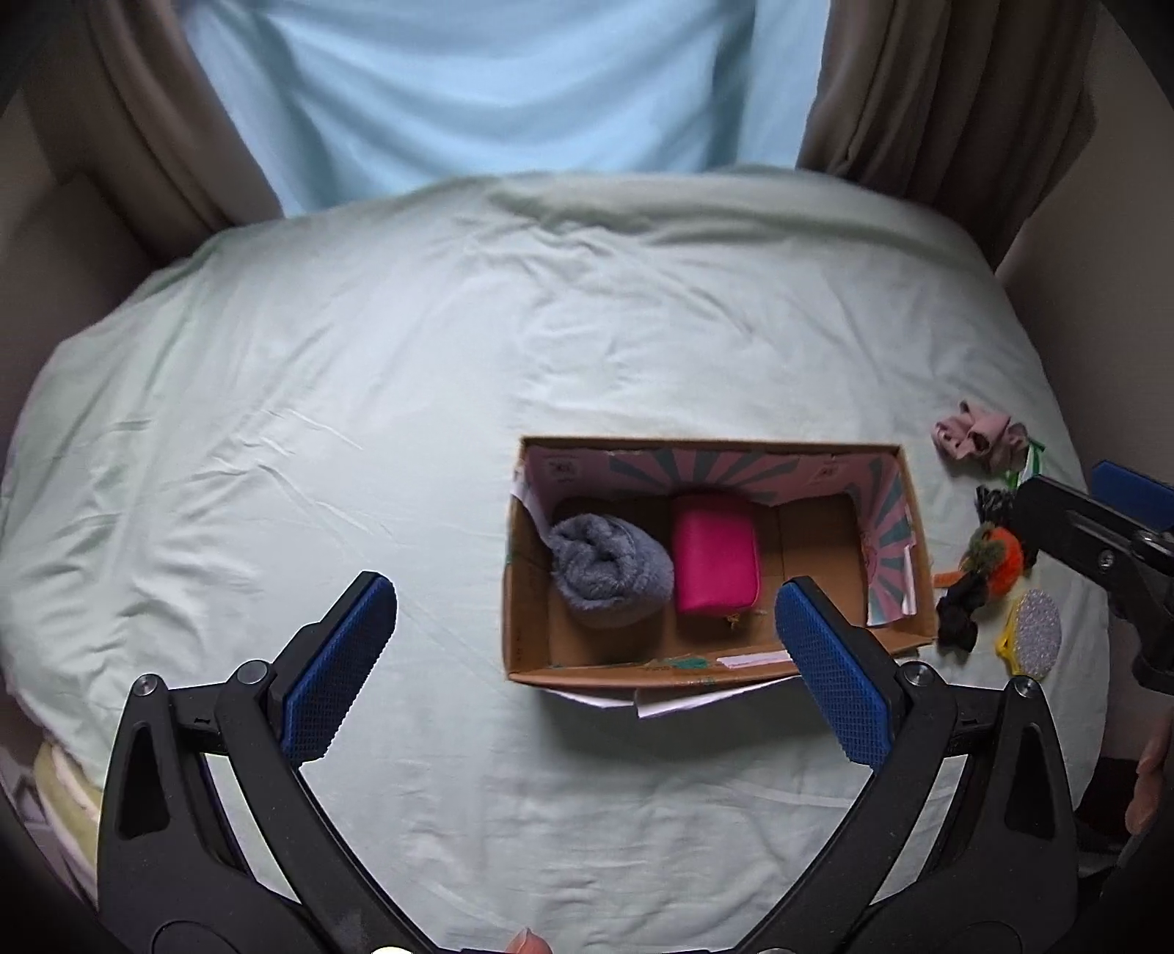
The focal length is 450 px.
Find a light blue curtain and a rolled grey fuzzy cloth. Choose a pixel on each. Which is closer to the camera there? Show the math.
Light blue curtain: at (500, 81), depth ≈ 64.9 cm
Rolled grey fuzzy cloth: at (610, 569), depth ≈ 30.4 cm
Comparison: 30.4 < 64.9
Closer to the camera: rolled grey fuzzy cloth
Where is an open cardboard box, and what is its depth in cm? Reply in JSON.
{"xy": [529, 646], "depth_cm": 30.1}
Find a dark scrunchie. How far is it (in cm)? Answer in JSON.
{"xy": [962, 610], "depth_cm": 30.8}
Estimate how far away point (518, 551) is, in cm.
30.4
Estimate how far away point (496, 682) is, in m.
0.341
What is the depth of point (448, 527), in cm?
40.4
